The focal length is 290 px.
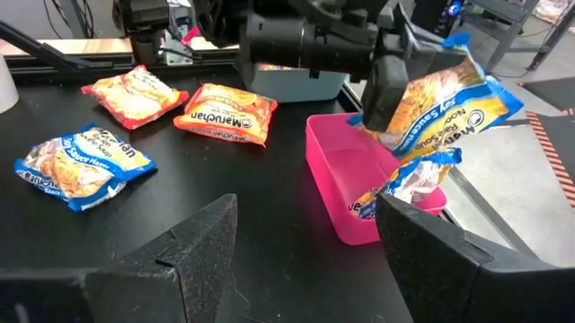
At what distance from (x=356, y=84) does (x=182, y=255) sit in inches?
23.19

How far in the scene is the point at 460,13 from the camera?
10.115ft

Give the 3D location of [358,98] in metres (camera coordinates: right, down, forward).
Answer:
(0.138, -0.119, 0.566)

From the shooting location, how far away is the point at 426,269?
0.076 m

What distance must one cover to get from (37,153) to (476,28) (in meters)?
3.834

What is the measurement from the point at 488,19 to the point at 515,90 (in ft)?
3.303

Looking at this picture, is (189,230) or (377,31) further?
(377,31)

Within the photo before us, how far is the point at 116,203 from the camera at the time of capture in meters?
0.360

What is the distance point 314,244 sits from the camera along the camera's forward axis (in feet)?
1.152

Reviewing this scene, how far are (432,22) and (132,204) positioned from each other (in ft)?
12.100

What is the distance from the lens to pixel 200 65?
606 millimetres

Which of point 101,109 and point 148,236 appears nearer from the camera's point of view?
point 148,236

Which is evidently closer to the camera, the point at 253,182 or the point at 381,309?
the point at 381,309

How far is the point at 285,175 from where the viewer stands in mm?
426

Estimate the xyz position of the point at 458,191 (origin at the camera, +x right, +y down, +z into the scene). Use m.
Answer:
(0.971, 0.180, 1.641)

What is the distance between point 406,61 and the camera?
0.856 feet

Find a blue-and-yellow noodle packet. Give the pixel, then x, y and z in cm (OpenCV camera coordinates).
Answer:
(446, 85), at (14.9, -6.9, 27.1)

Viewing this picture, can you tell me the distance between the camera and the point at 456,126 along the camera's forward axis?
0.265m
